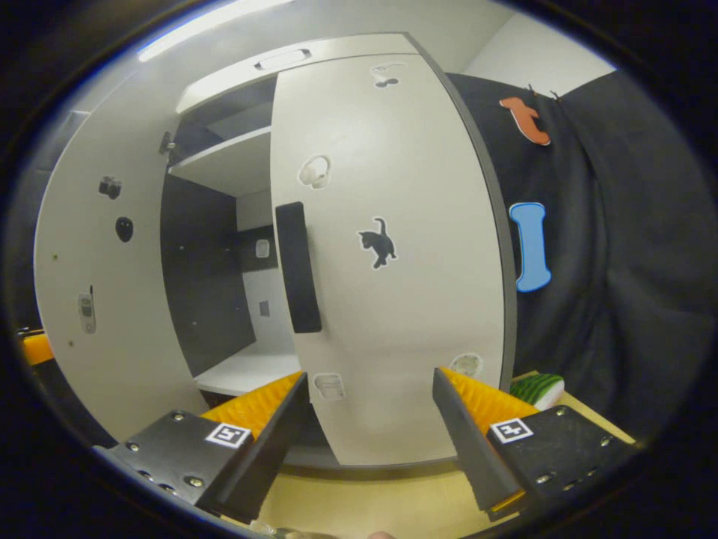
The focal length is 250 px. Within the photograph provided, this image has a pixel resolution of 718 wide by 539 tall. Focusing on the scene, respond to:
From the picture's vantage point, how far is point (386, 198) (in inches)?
9.57

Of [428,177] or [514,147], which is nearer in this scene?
[428,177]

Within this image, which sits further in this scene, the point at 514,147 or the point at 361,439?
the point at 514,147

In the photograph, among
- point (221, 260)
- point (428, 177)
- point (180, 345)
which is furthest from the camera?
point (221, 260)

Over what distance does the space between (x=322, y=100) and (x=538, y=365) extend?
36.78 inches

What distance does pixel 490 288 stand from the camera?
23.4 centimetres

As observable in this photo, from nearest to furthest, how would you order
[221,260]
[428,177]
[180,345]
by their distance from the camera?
1. [428,177]
2. [180,345]
3. [221,260]

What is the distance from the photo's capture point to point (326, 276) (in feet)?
0.835

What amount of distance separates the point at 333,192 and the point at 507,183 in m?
0.575

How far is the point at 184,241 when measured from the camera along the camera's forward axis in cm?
37.4

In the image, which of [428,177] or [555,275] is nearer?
[428,177]

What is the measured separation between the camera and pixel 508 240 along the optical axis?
227mm

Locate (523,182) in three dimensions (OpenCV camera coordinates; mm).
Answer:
(486, -300, 539)

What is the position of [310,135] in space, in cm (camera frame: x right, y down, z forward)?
(-6.1, -18.7, 24.7)

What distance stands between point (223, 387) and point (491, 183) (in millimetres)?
496

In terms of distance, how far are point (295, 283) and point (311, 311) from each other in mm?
35

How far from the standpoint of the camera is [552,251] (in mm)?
535

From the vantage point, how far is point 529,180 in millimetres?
535

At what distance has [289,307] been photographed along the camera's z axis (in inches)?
8.80

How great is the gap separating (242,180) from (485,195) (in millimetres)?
508

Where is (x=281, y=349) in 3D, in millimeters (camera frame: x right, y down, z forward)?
(-173, 200, 480)

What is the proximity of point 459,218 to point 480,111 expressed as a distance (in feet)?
2.221

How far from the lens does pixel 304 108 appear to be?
24.5 cm
